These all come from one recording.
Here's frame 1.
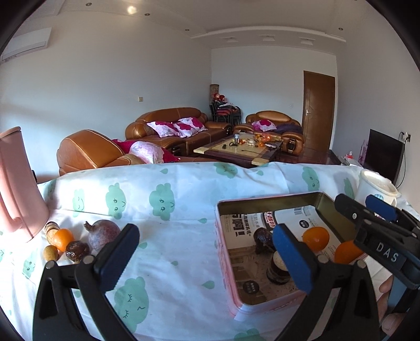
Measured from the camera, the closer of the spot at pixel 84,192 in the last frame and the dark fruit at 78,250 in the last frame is the dark fruit at 78,250 in the last frame.
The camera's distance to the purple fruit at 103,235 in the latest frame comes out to 0.161 metres.
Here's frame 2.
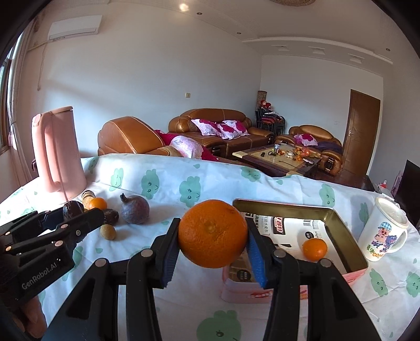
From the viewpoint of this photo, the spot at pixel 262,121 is 3.739 metres away.
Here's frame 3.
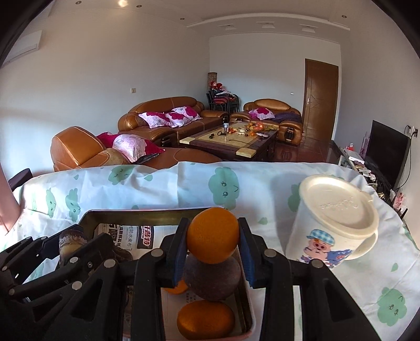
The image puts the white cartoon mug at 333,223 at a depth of 0.095 metres.
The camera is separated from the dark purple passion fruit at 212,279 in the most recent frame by 0.104 metres.
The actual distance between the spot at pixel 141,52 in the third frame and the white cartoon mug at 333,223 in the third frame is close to 3.306 metres.
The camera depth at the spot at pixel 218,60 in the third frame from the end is 3.684 metres.
